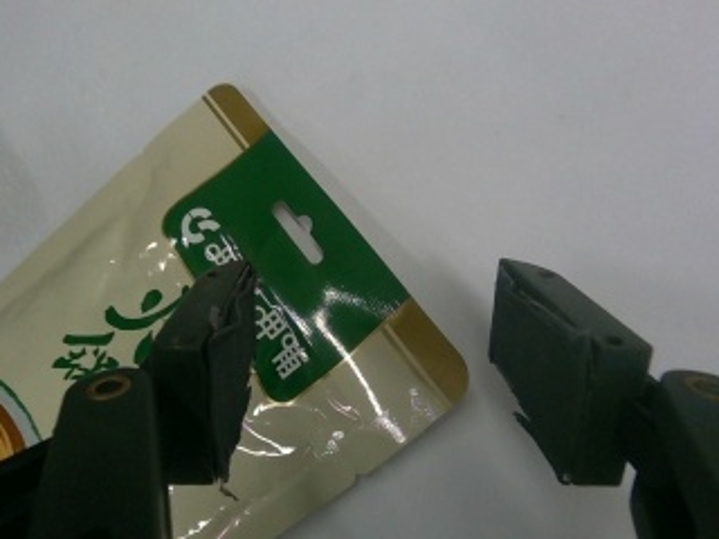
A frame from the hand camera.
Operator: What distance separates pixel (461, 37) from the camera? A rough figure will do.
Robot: Approximately 0.15 metres.
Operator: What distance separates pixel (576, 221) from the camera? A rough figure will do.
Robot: Approximately 0.13 metres.
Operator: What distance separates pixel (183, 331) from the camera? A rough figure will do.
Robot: Approximately 0.07 metres.
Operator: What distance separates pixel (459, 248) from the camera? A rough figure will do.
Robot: Approximately 0.14 metres.
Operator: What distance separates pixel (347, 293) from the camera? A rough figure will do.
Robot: Approximately 0.13 metres.
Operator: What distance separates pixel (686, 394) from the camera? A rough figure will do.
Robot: Approximately 0.06 metres.
